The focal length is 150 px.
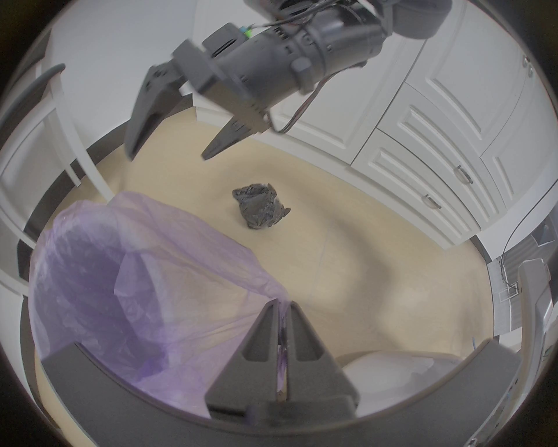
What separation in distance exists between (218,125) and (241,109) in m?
0.735

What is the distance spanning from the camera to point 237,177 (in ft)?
1.599

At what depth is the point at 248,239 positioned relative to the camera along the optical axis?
1.248ft

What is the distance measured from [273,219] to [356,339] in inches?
14.75

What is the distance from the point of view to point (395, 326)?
33.4 centimetres

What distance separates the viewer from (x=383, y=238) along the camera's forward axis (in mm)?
497

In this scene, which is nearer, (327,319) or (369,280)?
(327,319)

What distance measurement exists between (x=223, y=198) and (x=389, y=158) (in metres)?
0.588

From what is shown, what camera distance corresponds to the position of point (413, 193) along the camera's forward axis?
0.476 m

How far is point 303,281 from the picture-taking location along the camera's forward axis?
1.166 ft

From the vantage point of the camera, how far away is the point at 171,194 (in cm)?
39.4

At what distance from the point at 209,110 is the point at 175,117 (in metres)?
0.288

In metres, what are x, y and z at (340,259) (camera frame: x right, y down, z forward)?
(0.181, 0.102, 0.412)

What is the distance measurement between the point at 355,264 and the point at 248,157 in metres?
0.540

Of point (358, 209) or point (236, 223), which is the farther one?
point (358, 209)

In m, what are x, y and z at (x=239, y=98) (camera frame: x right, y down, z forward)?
(-0.025, -0.079, 0.075)

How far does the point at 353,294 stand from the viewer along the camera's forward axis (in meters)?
0.363

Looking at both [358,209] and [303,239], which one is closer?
[303,239]

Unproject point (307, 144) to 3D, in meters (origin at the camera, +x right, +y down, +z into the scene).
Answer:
(0.118, -0.318, 0.554)

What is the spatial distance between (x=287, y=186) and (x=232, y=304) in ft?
1.301

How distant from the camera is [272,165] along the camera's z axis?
0.558 m

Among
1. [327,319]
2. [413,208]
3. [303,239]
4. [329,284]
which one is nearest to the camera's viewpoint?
[327,319]

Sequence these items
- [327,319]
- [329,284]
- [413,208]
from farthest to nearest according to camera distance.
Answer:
1. [413,208]
2. [329,284]
3. [327,319]
